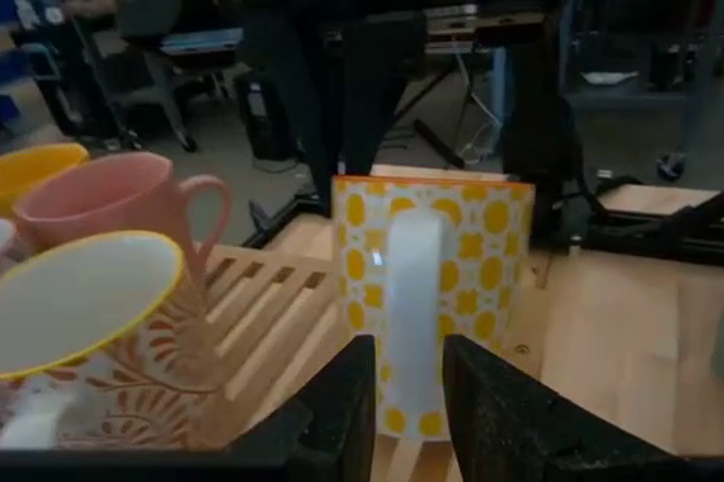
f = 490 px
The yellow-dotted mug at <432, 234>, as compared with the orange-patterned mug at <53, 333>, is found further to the right in the image.
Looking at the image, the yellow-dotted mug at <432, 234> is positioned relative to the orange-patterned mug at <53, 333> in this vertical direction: up.
